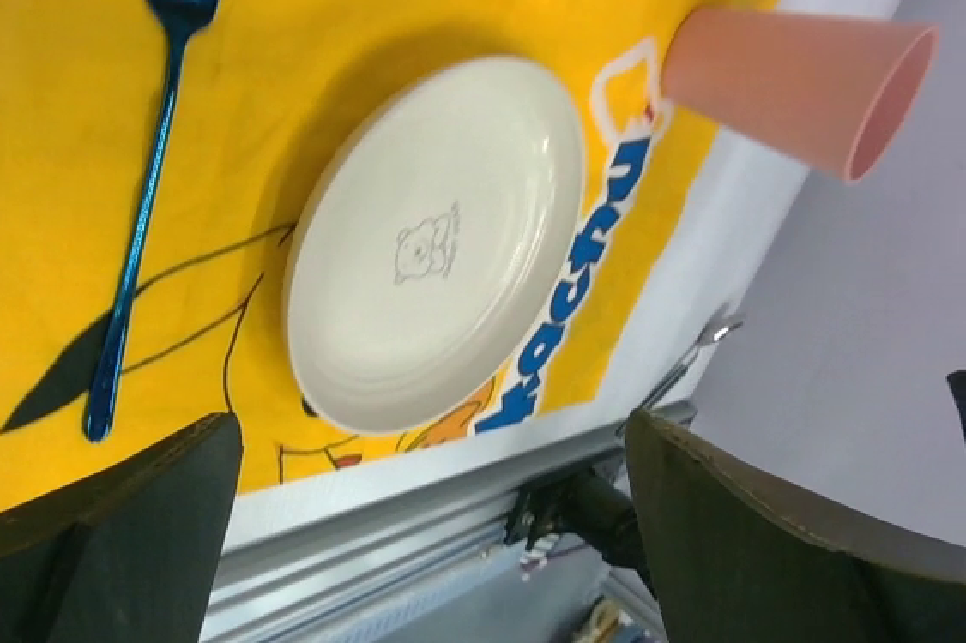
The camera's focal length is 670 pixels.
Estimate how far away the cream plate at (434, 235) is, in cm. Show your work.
Real size ~ 19.2 cm
Opposite edges: (340, 426), (523, 60)
Size in the image = sqrt((523 - 340)**2 + (426 - 60)**2) = 409 px
Distance = focal length * real size / size in the image = 670 * 19.2 / 409 = 31.5 cm
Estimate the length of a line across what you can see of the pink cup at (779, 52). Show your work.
Real size ~ 14.2 cm
Opposite edges: (692, 12), (906, 112)
Size in the image = sqrt((906 - 692)**2 + (112 - 12)**2) = 236 px
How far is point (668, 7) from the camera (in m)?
0.39
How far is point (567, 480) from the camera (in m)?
0.66
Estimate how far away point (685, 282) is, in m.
0.64
